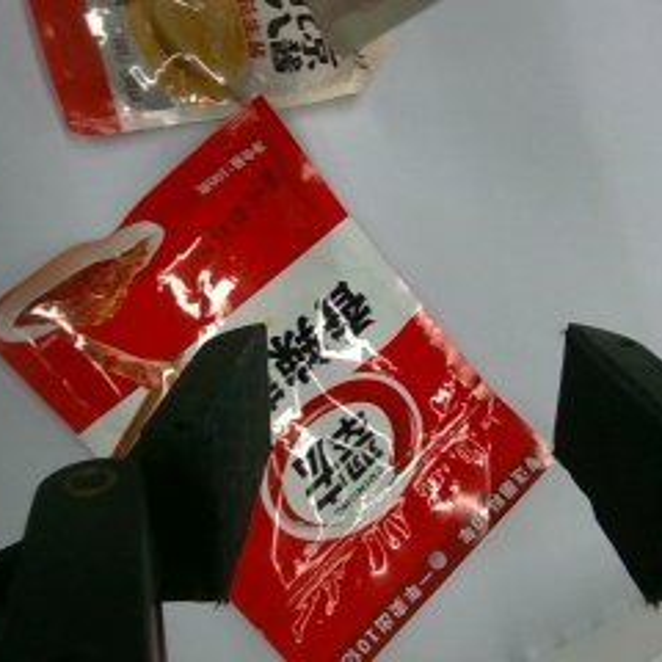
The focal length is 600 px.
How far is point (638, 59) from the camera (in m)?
0.361
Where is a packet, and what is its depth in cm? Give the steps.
Pixel: (158, 62)
Endpoints: (48, 67), (373, 67)
Apparent size = 373 - 48 = 325 px
Real size ≈ 14.5 cm
Distance from the camera = focal length × real size / apparent size = 600 × 14.5 / 325 = 26.8 cm
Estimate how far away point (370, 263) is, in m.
0.289
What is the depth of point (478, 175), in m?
0.318
